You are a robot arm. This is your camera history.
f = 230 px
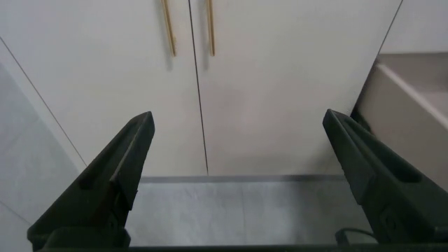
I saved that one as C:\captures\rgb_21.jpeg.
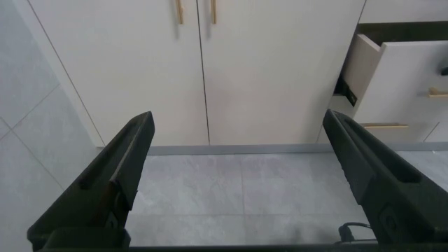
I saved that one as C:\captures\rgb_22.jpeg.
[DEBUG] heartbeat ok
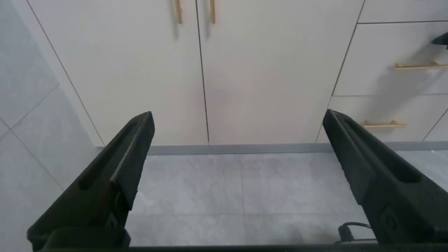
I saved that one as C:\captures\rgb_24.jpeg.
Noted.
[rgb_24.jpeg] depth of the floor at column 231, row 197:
819 mm
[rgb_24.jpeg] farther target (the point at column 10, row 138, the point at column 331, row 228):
the point at column 331, row 228
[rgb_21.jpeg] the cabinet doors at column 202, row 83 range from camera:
526 mm
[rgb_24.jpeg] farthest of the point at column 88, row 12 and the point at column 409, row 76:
the point at column 409, row 76
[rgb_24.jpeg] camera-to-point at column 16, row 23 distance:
528 mm
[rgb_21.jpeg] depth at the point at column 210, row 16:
399 mm
